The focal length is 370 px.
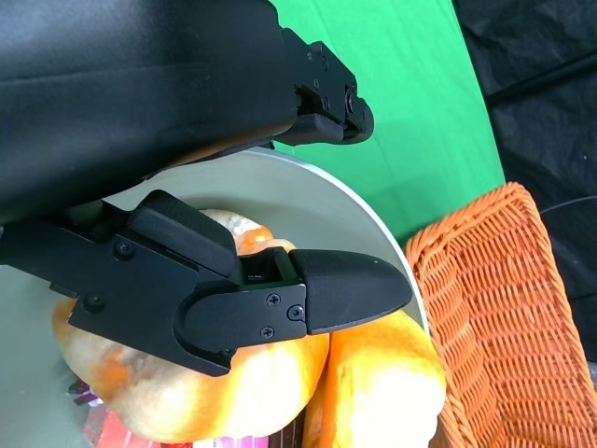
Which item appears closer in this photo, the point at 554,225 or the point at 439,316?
the point at 439,316

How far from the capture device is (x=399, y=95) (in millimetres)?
361

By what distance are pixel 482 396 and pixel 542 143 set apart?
0.59 metres

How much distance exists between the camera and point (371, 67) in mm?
345

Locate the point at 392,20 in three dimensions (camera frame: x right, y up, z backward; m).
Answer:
(0.090, 0.210, -0.370)

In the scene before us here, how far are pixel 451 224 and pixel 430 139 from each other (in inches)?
6.56

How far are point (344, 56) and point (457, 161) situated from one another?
171 millimetres

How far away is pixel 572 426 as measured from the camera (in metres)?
0.33

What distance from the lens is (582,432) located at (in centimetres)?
32.8

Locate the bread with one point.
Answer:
(251,396)

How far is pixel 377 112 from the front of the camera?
0.34 m

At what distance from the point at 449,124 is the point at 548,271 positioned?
18.2cm

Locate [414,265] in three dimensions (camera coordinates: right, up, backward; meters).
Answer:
(0.065, -0.024, -0.215)

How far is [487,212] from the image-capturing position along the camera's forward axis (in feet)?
0.88

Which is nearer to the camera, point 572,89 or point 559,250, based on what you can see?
point 572,89

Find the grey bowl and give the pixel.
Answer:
(354, 219)

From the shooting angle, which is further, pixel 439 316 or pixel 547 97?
pixel 547 97

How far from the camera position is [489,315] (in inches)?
13.83

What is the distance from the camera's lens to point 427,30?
404 mm
